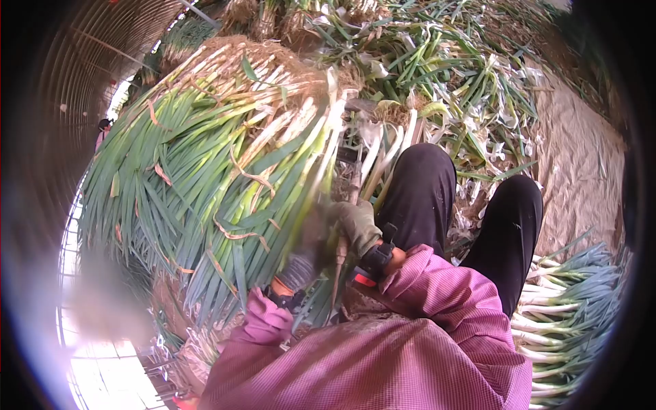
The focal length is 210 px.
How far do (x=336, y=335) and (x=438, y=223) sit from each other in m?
0.266

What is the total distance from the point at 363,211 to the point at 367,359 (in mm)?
250

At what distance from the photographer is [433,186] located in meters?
0.337

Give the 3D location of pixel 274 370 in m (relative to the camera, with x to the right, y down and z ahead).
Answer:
(-0.056, 0.215, 0.194)

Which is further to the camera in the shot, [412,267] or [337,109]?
[337,109]

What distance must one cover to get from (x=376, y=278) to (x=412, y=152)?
9.25 inches

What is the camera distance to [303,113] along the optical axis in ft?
1.730

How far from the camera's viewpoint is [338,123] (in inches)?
21.68

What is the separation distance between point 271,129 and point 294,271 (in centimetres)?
37.3

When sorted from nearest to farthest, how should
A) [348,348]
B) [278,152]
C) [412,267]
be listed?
[348,348], [412,267], [278,152]

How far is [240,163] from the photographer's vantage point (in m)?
0.545

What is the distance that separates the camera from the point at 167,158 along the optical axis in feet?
1.778

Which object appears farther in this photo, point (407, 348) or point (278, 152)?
point (278, 152)

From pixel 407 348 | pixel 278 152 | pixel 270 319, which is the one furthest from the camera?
pixel 278 152

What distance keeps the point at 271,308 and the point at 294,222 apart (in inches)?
10.04

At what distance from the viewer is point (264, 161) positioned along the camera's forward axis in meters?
0.520

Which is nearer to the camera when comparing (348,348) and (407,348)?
(407,348)

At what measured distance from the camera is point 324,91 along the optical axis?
0.505 metres

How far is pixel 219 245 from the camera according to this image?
0.522 metres

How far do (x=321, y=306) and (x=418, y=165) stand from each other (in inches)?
15.49

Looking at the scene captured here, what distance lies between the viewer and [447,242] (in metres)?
0.685

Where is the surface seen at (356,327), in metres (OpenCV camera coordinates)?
(0.059, 0.202, 0.285)

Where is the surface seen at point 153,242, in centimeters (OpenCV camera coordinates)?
(-56.8, 14.6, 53.9)
